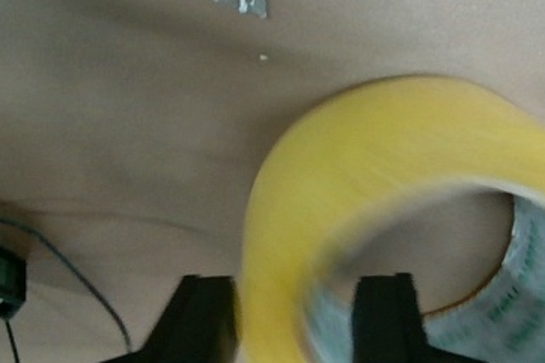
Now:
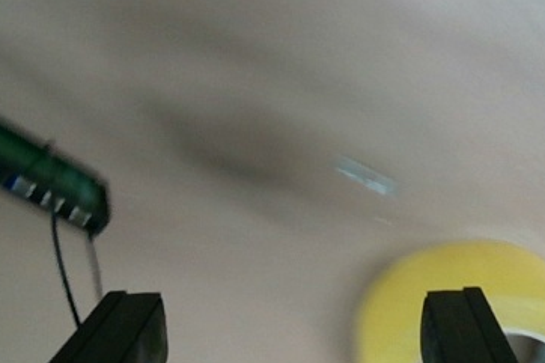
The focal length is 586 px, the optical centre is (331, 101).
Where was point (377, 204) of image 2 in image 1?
[249, 36]
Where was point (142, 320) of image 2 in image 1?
on the gripper
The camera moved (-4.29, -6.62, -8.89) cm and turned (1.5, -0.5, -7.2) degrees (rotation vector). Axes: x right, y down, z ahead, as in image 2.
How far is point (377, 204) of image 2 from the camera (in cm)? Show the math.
In image 1: (249, 36)
Lens distortion: small
With the camera's turn undone = (249, 36) rotated by (-1.5, 0.5, 7.2) degrees = (262, 42)
Shift in y = 42 - 204 = -162 px
Pixels from centre = 42 - 101 = -59 px
Depth = (focal length · move down - pixels from centre · move ahead) / shift = (586 · (-6.62) - (-59) · (-8.89)) / (-162) = (-3879.32 - 524.51) / (-162) = -4403.83 / (-162) = 27.2 cm
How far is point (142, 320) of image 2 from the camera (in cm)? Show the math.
In image 1: it moves with the camera, so can't triangulate
Depth ≈ 14.1 cm
